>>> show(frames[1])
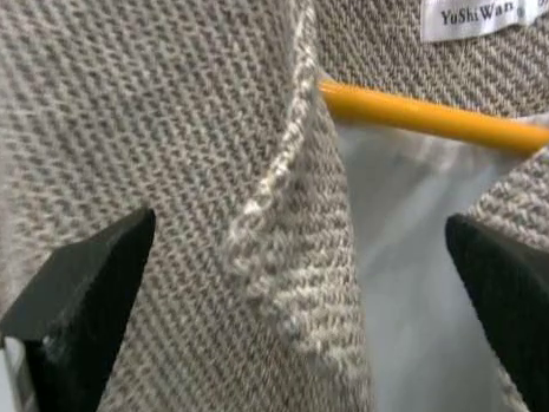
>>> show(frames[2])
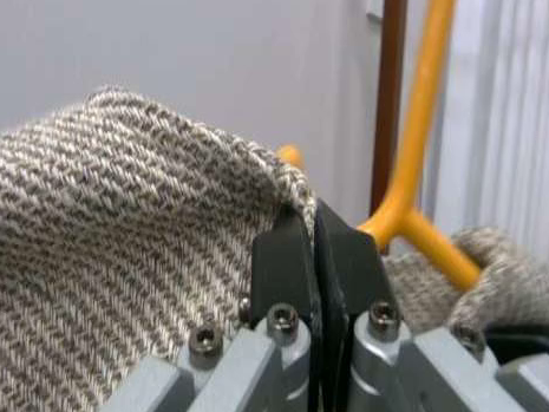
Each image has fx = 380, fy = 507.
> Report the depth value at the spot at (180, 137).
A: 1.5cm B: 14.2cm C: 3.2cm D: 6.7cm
B
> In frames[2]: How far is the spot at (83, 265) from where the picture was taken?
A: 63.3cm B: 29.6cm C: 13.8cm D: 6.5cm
C
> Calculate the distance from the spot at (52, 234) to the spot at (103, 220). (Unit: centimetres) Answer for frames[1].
1.7cm
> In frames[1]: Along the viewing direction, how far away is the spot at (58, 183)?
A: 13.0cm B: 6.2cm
A
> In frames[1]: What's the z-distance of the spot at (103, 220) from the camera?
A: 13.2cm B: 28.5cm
A
